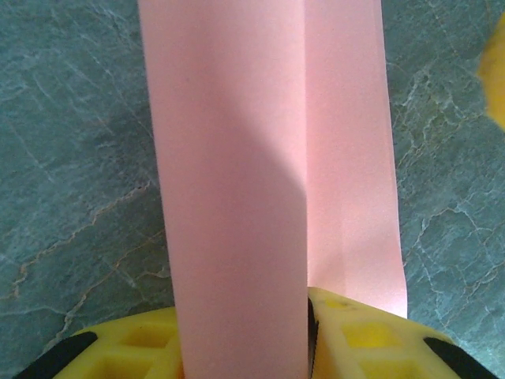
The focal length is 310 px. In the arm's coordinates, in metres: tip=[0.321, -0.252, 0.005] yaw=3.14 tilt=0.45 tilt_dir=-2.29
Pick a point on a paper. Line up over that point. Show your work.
Paper: pixel (269, 90)
Where the gripper would land: (252, 305)
Error right in the picture ≈ -0.009 m (as if seen from straight overhead; perspective puts the point's pixel right of the landing spot)
Error up in the picture ≈ 0.054 m
Picture right, in the arm's axes = (cos(yaw), sin(yaw)) = (cos(3.14), sin(3.14)) = (-1.000, 0.002)
Picture up, in the arm's axes = (-sin(yaw), cos(yaw)) = (-0.002, -1.000)
Move = error right · picture right + error up · picture up = -0.009 · (-1.000, 0.002) + 0.054 · (-0.002, -1.000) = (0.009, -0.054) m
Goal = tip + move = (0.321, -0.252) + (0.009, -0.054) = (0.330, -0.306) m
Length of the move = √(0.009² + (-0.054)²) = 0.055 m
Lined up already (within 0.02 m)? 0.055 ≥ 0.02, so no
